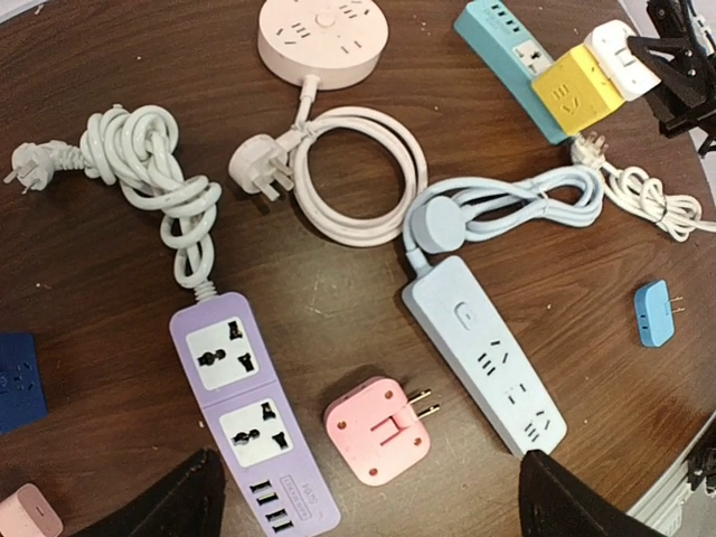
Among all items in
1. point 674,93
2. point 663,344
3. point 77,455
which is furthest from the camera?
point 663,344

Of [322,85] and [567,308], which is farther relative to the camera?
[567,308]

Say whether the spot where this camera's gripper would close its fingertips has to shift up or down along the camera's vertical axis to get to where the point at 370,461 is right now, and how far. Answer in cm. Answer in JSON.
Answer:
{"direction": "down", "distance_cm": 6.5}

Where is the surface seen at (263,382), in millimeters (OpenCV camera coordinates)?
(-59, 57, 201)

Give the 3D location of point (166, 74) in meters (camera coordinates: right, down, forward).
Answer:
(-0.156, -0.159, 0.233)

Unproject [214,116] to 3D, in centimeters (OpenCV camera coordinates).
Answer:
(-11.1, -11.8, 24.0)

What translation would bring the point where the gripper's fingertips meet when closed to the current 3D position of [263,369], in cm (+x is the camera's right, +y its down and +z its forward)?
(-6.0, -0.3, 10.8)

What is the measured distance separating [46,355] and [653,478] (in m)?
0.610

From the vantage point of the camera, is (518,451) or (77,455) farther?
(518,451)

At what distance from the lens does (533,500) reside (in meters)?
0.081

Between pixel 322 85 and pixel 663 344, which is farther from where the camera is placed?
pixel 663 344

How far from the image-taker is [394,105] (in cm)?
27.8

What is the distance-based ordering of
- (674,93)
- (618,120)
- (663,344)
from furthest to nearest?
(618,120), (663,344), (674,93)

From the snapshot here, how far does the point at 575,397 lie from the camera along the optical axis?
0.294 meters

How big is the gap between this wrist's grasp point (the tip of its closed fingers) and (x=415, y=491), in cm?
18.8

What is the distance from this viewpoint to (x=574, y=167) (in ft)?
0.959

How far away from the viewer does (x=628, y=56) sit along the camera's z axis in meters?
0.211

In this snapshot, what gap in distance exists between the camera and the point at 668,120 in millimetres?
244

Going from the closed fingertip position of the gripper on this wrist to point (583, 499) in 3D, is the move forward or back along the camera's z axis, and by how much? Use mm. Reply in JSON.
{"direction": "back", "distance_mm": 31}

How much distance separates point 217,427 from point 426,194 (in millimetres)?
201

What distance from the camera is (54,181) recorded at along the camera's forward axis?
0.202 meters

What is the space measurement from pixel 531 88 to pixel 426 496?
1.164 ft

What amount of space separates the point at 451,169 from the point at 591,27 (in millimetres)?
378

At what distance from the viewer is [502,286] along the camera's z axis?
0.932 ft

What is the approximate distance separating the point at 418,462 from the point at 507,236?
0.189m

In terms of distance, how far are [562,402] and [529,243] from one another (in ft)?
0.468

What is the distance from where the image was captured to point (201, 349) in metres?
0.193
